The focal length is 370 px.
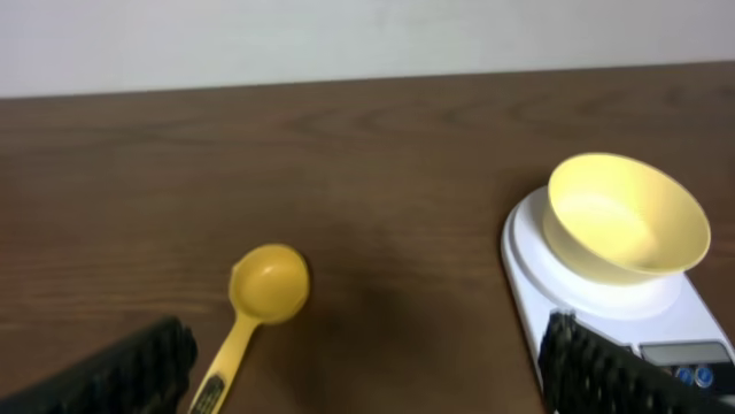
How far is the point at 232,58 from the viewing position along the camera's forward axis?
0.514 meters

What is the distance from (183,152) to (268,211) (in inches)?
5.82

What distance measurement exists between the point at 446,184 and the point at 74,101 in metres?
0.518

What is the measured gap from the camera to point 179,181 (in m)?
0.415

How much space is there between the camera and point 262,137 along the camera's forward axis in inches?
18.09

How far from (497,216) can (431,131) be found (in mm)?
143

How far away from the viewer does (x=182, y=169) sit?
1.400ft

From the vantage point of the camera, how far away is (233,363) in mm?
278

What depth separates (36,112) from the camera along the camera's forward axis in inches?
19.57

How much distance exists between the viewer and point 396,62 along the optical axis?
1.786 feet

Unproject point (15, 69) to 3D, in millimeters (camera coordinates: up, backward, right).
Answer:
(184, -496, -476)

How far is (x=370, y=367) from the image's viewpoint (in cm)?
29.1

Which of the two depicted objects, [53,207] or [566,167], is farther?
[53,207]

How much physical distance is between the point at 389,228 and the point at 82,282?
29.0cm

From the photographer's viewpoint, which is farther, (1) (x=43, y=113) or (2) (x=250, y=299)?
(1) (x=43, y=113)

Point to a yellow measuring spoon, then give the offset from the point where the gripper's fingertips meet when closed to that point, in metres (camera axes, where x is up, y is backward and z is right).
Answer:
[255,305], offset (-0.047, -0.212, -0.094)

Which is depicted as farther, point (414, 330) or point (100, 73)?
point (100, 73)

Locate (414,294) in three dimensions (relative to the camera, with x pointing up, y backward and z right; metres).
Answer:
(-0.077, -0.329, 0.038)
